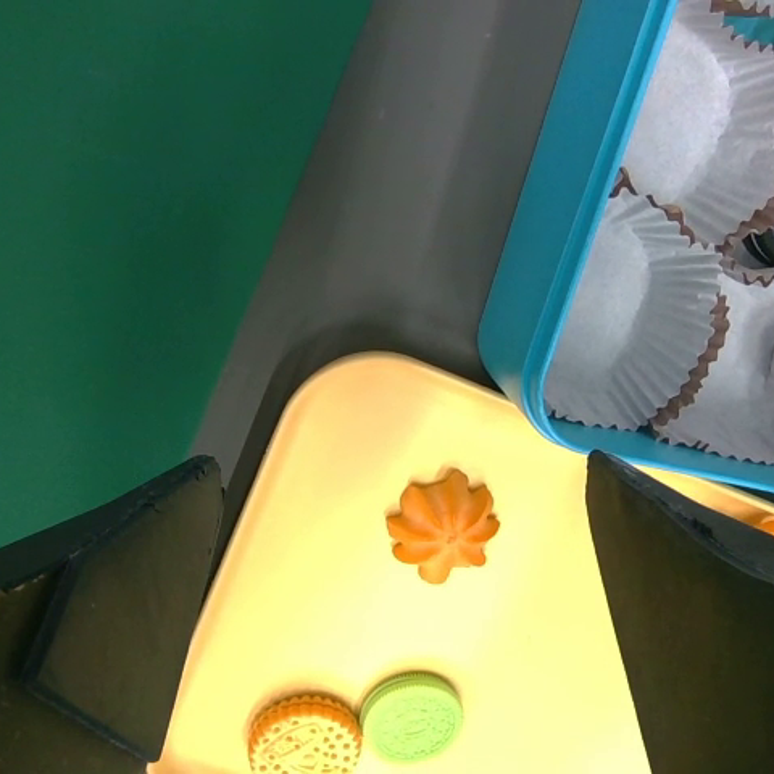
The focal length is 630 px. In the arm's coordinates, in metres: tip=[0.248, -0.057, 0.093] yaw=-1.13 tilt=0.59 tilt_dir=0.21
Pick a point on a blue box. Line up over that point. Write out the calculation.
Blue box: pixel (620, 33)
Spot straight below the gripper: (371, 381)
Gap right in the image: about 0.063 m
Gap up in the image: about 0.102 m
Image right, in the arm's axes = (cos(yaw), sin(yaw)) = (cos(-1.13), sin(-1.13)) = (0.427, -0.904)
Image up, in the arm's axes = (-sin(yaw), cos(yaw)) = (0.904, 0.427)
Move = gap right * image right + gap up * image up = 0.063 * (0.427, -0.904) + 0.102 * (0.904, 0.427) = (0.119, -0.013) m
Target = tip + move = (0.248, -0.057) + (0.119, -0.013) = (0.367, -0.070) m
Distance to move = sqrt(0.119^2 + (-0.013)^2) = 0.120 m
Lined up to begin with (within 0.02 m)? 0.120 >= 0.02, so no
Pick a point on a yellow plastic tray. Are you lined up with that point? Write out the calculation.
Yellow plastic tray: pixel (315, 608)
Spot straight below the gripper: (371, 381)
Gap right in the image: about -0.025 m
Gap up in the image: about -0.095 m
Image right, in the arm's axes = (cos(yaw), sin(yaw)) = (cos(-1.13), sin(-1.13)) = (0.427, -0.904)
Image up, in the arm's axes = (-sin(yaw), cos(yaw)) = (0.904, 0.427)
Move = gap right * image right + gap up * image up = -0.025 * (0.427, -0.904) + (-0.095) * (0.904, 0.427) = (-0.097, -0.018) m
Target = tip + move = (0.248, -0.057) + (-0.097, -0.018) = (0.151, -0.075) m
Distance to move = sqrt((-0.097)^2 + (-0.018)^2) = 0.099 m
Lined up (within 0.02 m)? 0.099 >= 0.02, so no
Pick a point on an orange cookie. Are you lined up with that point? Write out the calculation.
Orange cookie: pixel (308, 734)
Spot straight below the gripper: (371, 381)
Gap right in the image: about -0.031 m
Gap up in the image: about -0.151 m
Image right, in the arm's axes = (cos(yaw), sin(yaw)) = (cos(-1.13), sin(-1.13)) = (0.427, -0.904)
Image up, in the arm's axes = (-sin(yaw), cos(yaw)) = (0.904, 0.427)
Move = gap right * image right + gap up * image up = -0.031 * (0.427, -0.904) + (-0.151) * (0.904, 0.427) = (-0.150, -0.036) m
Target = tip + move = (0.248, -0.057) + (-0.150, -0.036) = (0.098, -0.093) m
Distance to move = sqrt((-0.150)^2 + (-0.036)^2) = 0.154 m
Lined up (within 0.02 m)? 0.154 >= 0.02, so no
